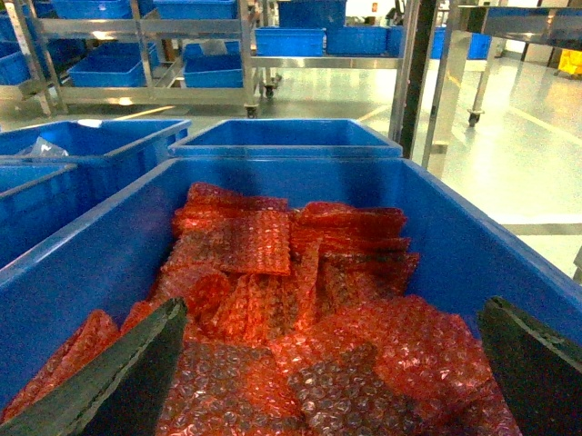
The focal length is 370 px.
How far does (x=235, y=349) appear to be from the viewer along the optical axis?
266mm

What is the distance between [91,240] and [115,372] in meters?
0.26

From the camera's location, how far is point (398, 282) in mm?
434

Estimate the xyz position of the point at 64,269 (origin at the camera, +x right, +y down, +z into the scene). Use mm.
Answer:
(-166, 31, 259)

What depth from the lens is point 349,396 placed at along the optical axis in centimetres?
22.8

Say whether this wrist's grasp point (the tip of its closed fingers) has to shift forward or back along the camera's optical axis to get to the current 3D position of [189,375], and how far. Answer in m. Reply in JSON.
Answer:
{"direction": "forward", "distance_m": 0.130}

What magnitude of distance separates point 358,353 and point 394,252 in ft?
0.70

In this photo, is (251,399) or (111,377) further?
(251,399)

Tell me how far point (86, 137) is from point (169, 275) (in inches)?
30.42

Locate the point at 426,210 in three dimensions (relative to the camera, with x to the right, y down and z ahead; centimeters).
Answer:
(14.7, -1.8, 41.9)

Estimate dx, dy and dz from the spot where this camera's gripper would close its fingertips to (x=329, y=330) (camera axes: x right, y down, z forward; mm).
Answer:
(15, 58, 180)

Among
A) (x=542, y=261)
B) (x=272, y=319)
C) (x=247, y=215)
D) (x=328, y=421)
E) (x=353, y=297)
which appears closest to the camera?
(x=328, y=421)

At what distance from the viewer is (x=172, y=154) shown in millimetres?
534

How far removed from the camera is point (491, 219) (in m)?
0.31

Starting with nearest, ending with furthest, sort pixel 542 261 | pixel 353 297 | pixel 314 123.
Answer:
pixel 542 261 → pixel 353 297 → pixel 314 123

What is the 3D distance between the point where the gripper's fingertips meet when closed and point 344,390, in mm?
156

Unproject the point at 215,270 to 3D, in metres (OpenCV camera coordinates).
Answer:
(-0.077, 0.042, 0.344)

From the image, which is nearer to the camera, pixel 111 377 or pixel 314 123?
pixel 111 377

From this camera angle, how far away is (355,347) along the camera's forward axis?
10.26 inches

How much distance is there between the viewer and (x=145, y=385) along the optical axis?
0.08 meters

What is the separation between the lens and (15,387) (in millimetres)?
214

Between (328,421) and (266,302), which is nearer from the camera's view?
(328,421)

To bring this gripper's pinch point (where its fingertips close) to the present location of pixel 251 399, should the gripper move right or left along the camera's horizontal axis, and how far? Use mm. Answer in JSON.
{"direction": "left", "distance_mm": 38}

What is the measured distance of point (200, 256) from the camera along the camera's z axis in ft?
1.30

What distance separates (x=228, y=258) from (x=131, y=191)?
0.12 meters

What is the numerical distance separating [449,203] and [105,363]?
0.35 meters

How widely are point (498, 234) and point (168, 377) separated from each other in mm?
264
